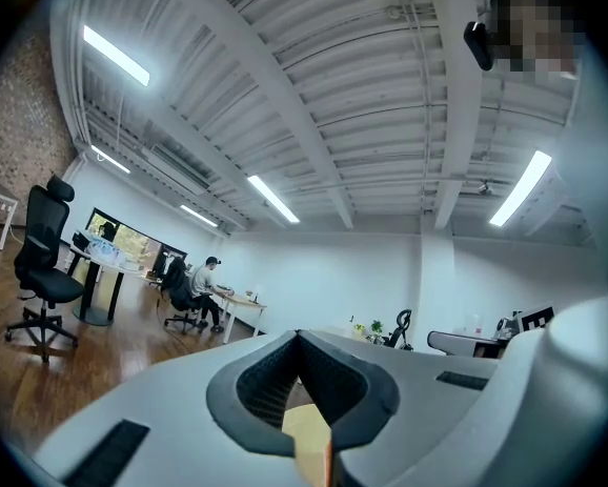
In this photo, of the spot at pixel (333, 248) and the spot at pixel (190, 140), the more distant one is the spot at pixel (333, 248).
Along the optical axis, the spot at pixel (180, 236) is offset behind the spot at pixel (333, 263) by 1.17 meters.
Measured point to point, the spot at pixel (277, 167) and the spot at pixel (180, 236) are 3.92 meters apart.
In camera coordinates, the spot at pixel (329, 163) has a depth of 1.93 meters.
